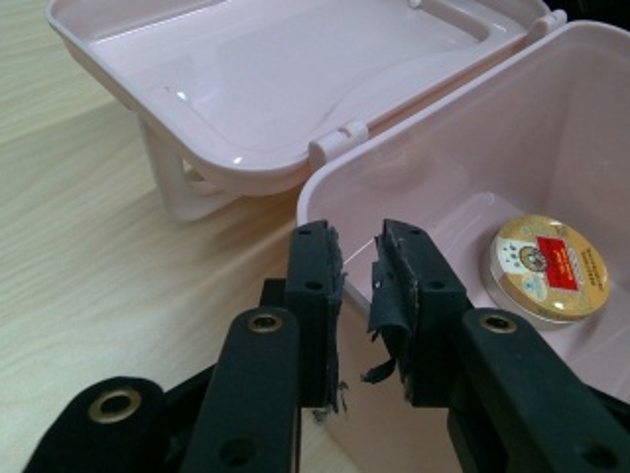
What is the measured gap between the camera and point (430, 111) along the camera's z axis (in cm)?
14.9

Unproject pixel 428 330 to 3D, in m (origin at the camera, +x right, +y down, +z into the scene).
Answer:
(0.021, 0.017, 0.078)

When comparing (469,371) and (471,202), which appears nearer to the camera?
(469,371)

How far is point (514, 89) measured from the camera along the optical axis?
20.8 centimetres

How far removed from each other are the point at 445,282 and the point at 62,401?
198 mm

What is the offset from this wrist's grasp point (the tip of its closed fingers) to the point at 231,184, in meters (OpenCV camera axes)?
(-0.040, -0.024, 0.032)

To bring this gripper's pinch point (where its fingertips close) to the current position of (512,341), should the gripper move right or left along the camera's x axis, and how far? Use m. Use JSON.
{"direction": "right", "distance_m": 0.020}

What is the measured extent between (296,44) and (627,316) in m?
0.259

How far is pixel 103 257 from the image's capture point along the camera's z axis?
0.794 feet

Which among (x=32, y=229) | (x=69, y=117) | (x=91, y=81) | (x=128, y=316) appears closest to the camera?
(x=128, y=316)

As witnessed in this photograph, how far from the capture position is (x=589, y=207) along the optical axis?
0.262 meters

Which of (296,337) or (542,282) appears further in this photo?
(542,282)

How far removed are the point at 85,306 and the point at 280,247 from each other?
4.37 inches

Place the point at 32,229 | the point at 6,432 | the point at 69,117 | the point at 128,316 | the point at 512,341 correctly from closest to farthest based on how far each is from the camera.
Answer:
the point at 512,341 < the point at 6,432 < the point at 128,316 < the point at 32,229 < the point at 69,117

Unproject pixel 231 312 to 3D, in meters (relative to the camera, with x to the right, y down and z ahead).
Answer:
(-0.046, 0.042, 0.234)

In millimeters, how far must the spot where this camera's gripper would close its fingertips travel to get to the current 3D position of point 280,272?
144

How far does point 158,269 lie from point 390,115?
0.514 feet

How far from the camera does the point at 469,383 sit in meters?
0.071

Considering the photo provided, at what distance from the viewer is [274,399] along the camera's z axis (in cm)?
5.5

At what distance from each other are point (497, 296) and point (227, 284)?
155 millimetres

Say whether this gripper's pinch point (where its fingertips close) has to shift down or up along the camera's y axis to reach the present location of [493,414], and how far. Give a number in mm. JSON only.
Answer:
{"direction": "down", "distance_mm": 18}

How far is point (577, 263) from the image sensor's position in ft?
0.819

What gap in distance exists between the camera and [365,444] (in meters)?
0.170

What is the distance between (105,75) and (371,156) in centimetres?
12.3

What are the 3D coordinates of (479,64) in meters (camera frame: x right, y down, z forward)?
(0.076, -0.080, 0.197)

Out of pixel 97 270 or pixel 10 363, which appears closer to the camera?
pixel 10 363

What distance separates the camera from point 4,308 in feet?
0.717
